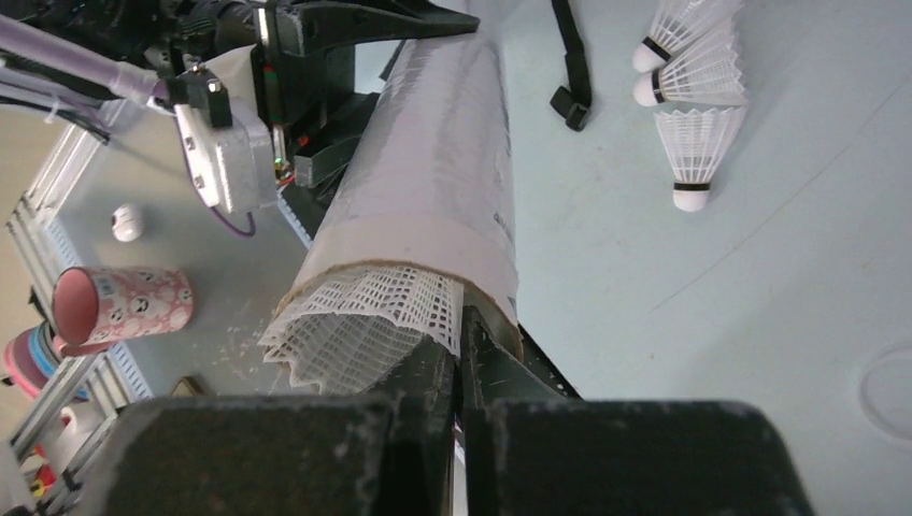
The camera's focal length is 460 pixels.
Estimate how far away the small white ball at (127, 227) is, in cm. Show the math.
Actual size ~ 5.2 cm
Edges: (127, 203), (127, 242)
Size in pixels = 242 - 203 = 39 px
Distance = focal length * actual size / size in pixels = 460 * 5.2 / 39 = 61.3 cm
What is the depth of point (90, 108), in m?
0.666
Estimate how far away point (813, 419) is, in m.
0.344
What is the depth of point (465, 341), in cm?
10.9
